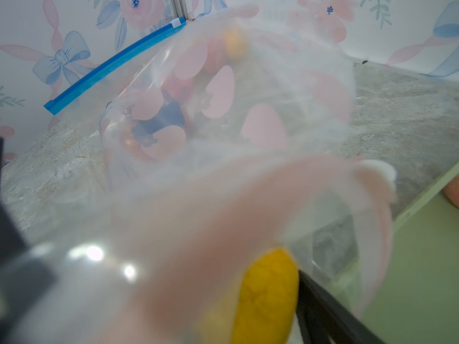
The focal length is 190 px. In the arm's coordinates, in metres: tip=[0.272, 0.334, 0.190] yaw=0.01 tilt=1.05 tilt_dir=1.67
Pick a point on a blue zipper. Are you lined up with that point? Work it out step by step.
Blue zipper: at (157, 36)
Going straight down, the gripper lands at: (231, 298)
Offset right in the picture ~ -0.079 m
Offset up in the picture ~ 0.302 m
Picture right, in the arm's axes = (cos(yaw), sin(yaw)) = (cos(0.01), sin(0.01)) = (1.000, 0.010)
Picture up, in the arm's axes = (-sin(yaw), cos(yaw)) = (-0.010, 1.000)
Move = offset right * picture right + offset up * picture up = -0.079 * (1.000, 0.010) + 0.302 * (-0.010, 1.000) = (-0.082, 0.301) m
New position = tip + move = (0.272, 0.334) + (-0.082, 0.301) = (0.190, 0.635) m
Distance to move = sqrt((-0.082)**2 + 0.301**2) = 0.312 m
Lined up (within 0.02 m)? 0.312 >= 0.02, so no
